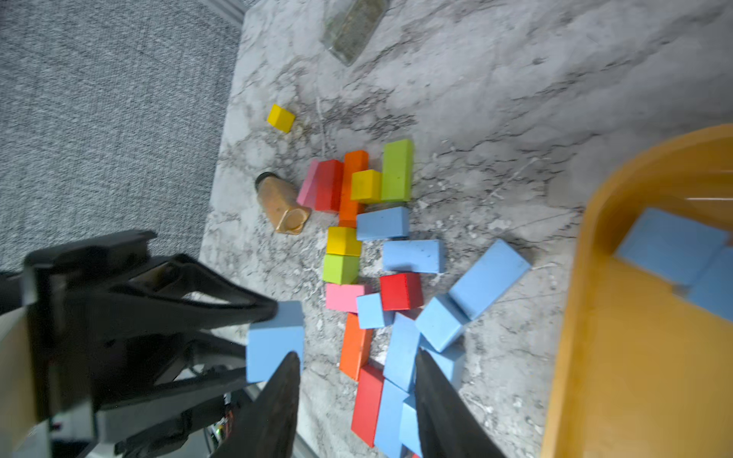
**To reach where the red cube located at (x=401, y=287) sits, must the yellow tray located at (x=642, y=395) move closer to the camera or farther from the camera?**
farther

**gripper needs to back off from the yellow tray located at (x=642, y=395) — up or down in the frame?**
up

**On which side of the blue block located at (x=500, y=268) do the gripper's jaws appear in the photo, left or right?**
left

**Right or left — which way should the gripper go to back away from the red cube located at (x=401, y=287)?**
left

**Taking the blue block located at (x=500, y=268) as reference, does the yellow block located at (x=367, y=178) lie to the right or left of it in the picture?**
left

